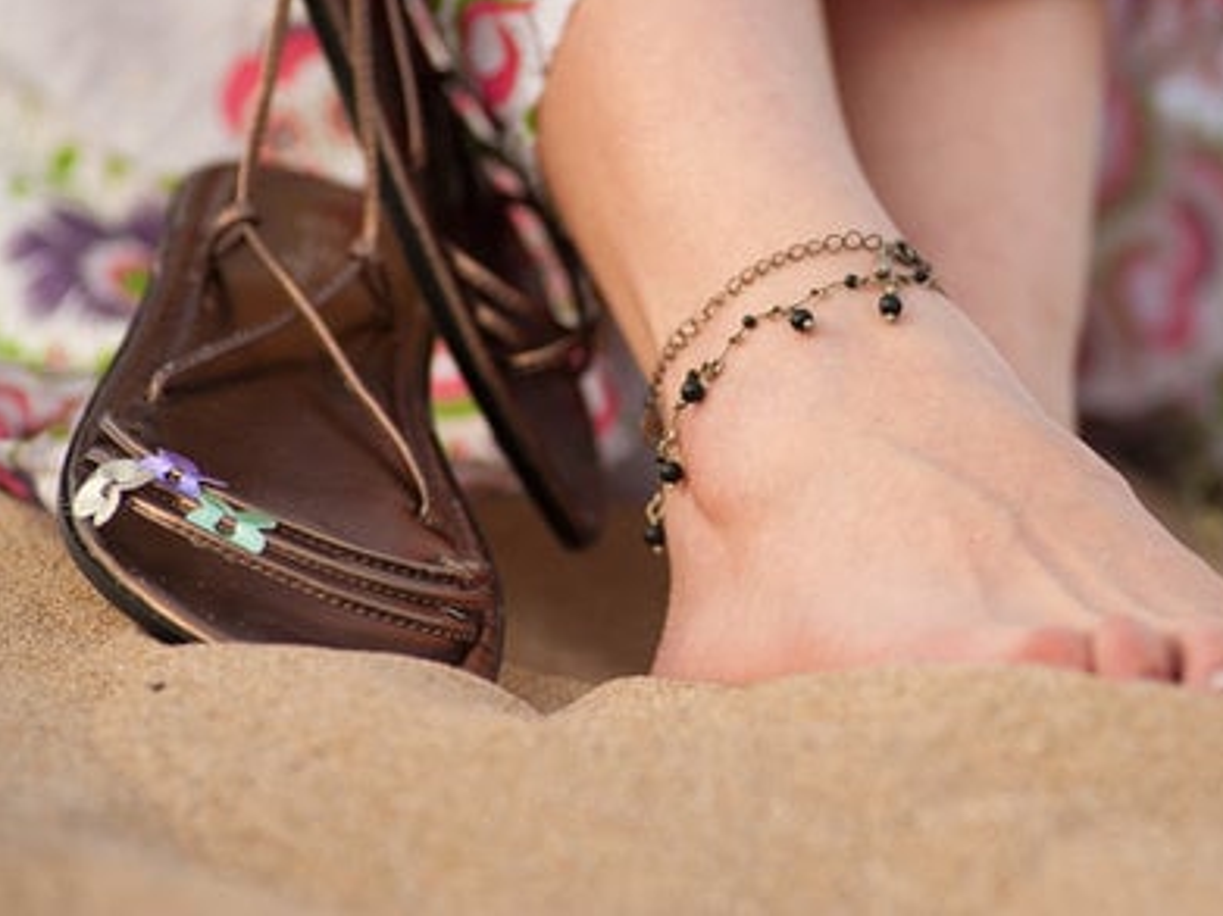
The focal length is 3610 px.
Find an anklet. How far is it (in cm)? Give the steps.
Pixel: (792, 314)
Endpoints: (649, 439), (880, 236)
Size in the image = sqrt((880 - 649)^2 + (439 - 236)^2) = 308 px
True size ≈ 7.8 cm
Depth = focal length * true size / size in the image = 3610 * 7.8 / 308 = 91.4 cm
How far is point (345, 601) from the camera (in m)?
0.85
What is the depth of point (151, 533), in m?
0.85
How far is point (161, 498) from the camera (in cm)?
85.1
